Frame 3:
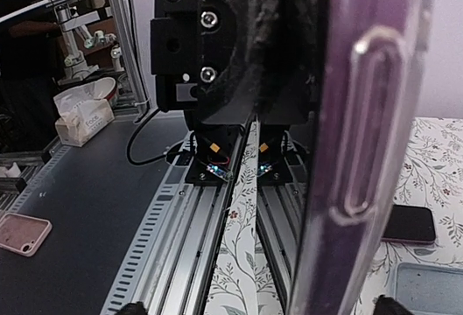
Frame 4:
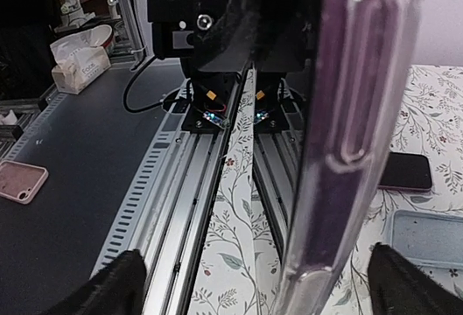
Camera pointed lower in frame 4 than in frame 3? Yes
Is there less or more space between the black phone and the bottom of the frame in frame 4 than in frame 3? More
